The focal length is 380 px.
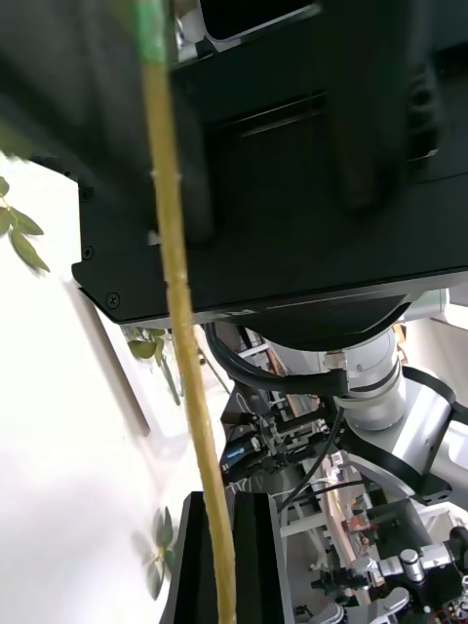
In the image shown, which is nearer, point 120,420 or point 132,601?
point 132,601

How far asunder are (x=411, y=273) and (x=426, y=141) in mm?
28

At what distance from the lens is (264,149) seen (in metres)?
0.088

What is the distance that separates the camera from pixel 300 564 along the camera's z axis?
11.762 feet

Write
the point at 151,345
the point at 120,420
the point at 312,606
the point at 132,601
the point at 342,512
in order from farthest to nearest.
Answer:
the point at 312,606
the point at 342,512
the point at 151,345
the point at 120,420
the point at 132,601

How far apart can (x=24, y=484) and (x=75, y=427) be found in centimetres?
11.3

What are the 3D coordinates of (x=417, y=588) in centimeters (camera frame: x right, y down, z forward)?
(89.5, 133.2, 182.1)

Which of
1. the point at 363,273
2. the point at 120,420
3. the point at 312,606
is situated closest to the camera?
the point at 363,273

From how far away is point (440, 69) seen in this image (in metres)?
0.079

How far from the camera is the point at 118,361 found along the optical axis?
0.684 m

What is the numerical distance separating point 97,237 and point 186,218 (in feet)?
0.102

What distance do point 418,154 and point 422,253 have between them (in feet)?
0.070

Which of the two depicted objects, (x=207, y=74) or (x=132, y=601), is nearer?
(x=207, y=74)

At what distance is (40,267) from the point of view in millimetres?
571

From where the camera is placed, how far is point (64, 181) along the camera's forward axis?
75.6cm

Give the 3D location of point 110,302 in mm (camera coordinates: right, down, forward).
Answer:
(-32, -3, 100)

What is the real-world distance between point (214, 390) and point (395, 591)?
5.850 feet

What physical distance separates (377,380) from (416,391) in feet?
0.430

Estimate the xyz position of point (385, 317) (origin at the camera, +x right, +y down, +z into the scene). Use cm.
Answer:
(5.3, 0.2, 13.2)

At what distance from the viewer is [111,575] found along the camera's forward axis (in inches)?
18.36

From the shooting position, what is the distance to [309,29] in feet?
0.287

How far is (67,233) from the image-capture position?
69.1 centimetres

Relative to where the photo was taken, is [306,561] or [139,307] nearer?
[139,307]
